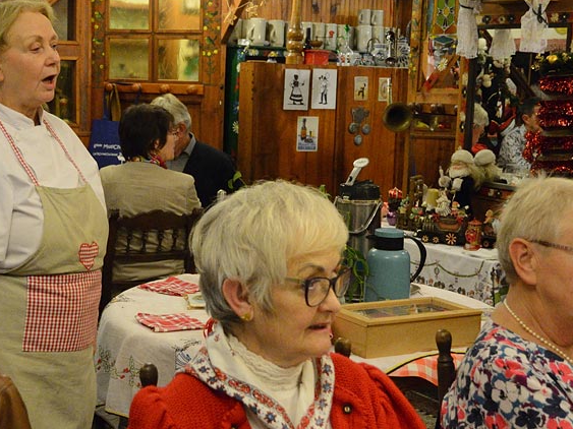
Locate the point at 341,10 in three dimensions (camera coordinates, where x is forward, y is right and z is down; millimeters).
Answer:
(11355, 690, -2582)

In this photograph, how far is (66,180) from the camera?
2.41 m

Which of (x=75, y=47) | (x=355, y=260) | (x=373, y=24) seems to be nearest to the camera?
(x=355, y=260)

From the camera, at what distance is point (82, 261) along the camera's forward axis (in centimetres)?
242

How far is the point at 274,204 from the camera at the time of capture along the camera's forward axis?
1666 millimetres

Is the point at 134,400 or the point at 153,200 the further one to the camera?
the point at 153,200

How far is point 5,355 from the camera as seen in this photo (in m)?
2.34

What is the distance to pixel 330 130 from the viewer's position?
30.7 feet

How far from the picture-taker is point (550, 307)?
2.00m

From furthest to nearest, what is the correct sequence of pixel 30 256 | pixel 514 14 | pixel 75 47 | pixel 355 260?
pixel 75 47 → pixel 514 14 → pixel 355 260 → pixel 30 256

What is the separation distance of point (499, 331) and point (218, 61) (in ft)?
23.5

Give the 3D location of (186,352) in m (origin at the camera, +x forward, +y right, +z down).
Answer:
(2.65, -0.30, 0.41)

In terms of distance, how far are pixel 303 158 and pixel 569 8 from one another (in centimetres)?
402

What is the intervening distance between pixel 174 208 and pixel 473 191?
1865 mm

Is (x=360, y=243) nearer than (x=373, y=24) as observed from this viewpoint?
Yes

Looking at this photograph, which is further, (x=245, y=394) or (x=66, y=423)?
(x=66, y=423)

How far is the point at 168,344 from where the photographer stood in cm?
271

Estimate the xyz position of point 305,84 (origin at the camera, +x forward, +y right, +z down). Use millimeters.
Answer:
(9020, 191, -1308)

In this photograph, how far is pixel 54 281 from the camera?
93.1 inches

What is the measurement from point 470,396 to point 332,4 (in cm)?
987

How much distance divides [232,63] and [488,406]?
25.7 ft

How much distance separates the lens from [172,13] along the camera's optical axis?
28.6 ft

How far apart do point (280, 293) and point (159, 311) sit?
1462mm
